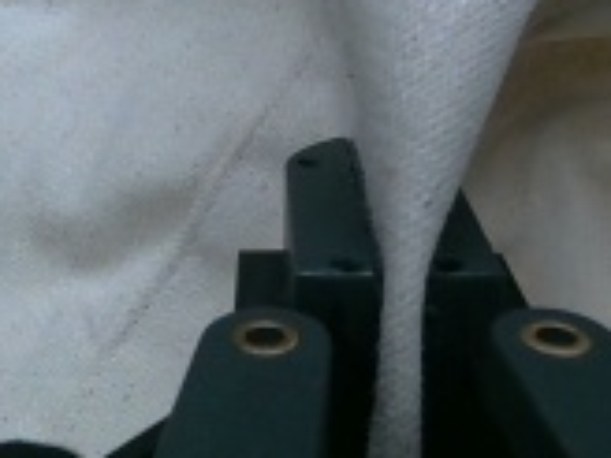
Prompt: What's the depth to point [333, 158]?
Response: ~11.5 centimeters

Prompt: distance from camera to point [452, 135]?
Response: ~8.6 centimeters

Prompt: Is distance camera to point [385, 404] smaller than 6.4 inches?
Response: yes

